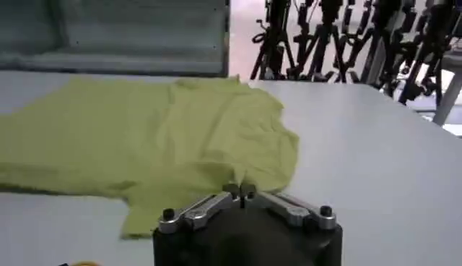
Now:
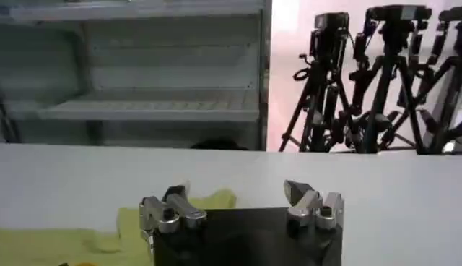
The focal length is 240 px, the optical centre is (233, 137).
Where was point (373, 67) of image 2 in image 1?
[314, 33]
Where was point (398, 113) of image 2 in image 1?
[334, 73]
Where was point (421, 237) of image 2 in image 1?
[296, 107]
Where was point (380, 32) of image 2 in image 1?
[319, 4]
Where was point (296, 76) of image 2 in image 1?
[254, 39]
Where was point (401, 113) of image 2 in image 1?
[336, 74]
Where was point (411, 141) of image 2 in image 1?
hidden
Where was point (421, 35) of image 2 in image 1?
[351, 10]
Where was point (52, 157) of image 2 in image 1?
[67, 79]
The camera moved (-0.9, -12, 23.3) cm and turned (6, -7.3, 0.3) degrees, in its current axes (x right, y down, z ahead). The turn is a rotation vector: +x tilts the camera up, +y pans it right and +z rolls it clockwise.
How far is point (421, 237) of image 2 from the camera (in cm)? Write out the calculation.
Match in image 1: (296, 107)
Lens distortion: small
Corrected for the turn = (296, 107) rotated by (-6, 7.3, -0.3) degrees = (329, 131)
Shift in y = 131 − 237 = -106 px
Pixels from centre = 131 − 137 = -6 px
Depth = (focal length × move down − pixels from centre × move ahead) ÷ shift = (240 × (-12) − (-6) × 23.3) ÷ (-106) = (-2880 − (-139.8)) ÷ (-106) = -2740.2 ÷ (-106) = 25.9 cm
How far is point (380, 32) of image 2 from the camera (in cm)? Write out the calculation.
Match in image 1: (319, 4)
Lens distortion: small
Corrected for the turn = (319, 4) rotated by (-6, 7.3, -0.3) degrees = (349, 29)
Shift in x = 349 − 380 = -31 px
Pixels from centre = 349 − 233 = 116 px
Depth = (focal length × move right − pixels from centre × move ahead) ÷ shift = (240 × (-0.9) − 116 × 23.3) ÷ (-31) = (-216 − 2702.8) ÷ (-31) = -2918.8 ÷ (-31) = 94.2 cm
